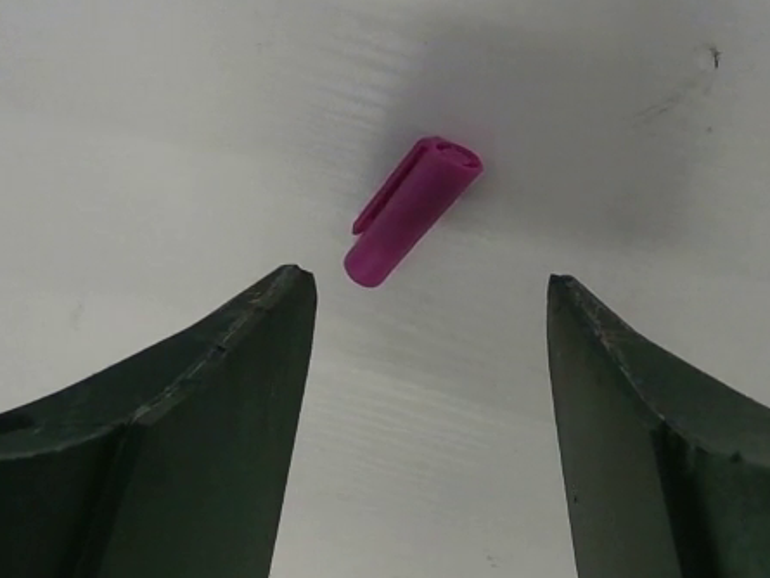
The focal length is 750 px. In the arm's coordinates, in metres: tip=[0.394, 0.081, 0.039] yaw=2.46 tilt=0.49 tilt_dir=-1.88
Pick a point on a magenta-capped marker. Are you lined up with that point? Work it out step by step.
Magenta-capped marker: at (436, 172)
Spot straight below the gripper: (455, 221)
Offset right in the picture ≈ -0.003 m
Offset up in the picture ≈ 0.015 m
Picture right, in the arm's axes = (cos(yaw), sin(yaw)) = (cos(2.46), sin(2.46)) = (-0.777, 0.630)
Picture up, in the arm's axes = (-sin(yaw), cos(yaw)) = (-0.630, -0.777)
Move = offset right × picture right + offset up × picture up = -0.003 × (-0.777, 0.630) + 0.015 × (-0.630, -0.777) = (-0.007, -0.014) m
Target = tip + move = (0.394, 0.081) + (-0.007, -0.014) = (0.387, 0.067) m
Length of the move = √((-0.007)² + (-0.014)²) = 0.016 m
Lined up (within 0.02 m)? 0.016 < 0.02, so yes
